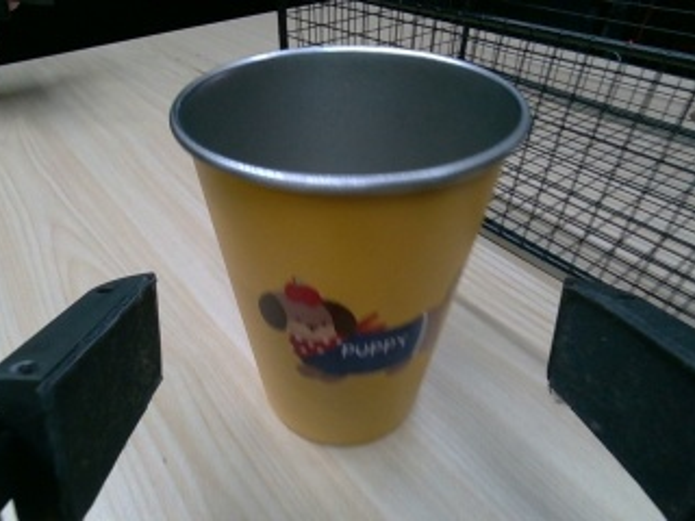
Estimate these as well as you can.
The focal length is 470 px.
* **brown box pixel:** not in this picture
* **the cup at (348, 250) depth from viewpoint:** 10.2cm
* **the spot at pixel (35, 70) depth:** 47.1cm
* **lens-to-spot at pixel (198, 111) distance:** 12.9cm
